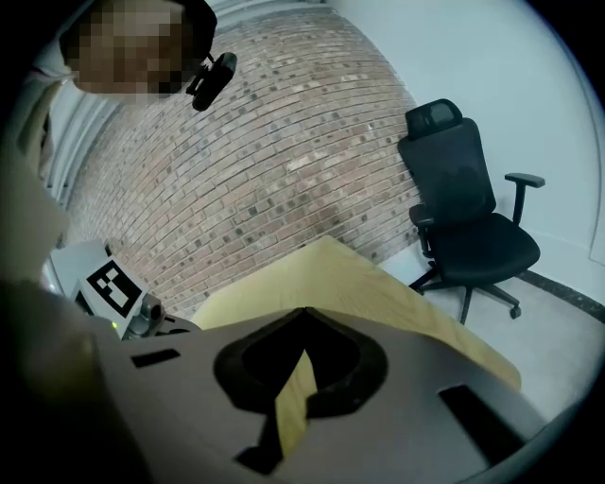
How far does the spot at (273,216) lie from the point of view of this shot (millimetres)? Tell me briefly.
731 mm.
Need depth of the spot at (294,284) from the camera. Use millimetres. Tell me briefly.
About 337 mm.
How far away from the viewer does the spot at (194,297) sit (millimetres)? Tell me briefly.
Looks like 786 mm.
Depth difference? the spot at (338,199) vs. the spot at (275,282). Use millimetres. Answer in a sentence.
The spot at (338,199) is farther by 340 mm.
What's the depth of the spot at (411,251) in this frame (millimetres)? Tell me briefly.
Around 834 mm.
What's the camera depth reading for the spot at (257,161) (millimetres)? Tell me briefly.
660 mm from the camera.
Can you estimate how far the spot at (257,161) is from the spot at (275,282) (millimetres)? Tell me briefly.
Around 604 mm, point to point.
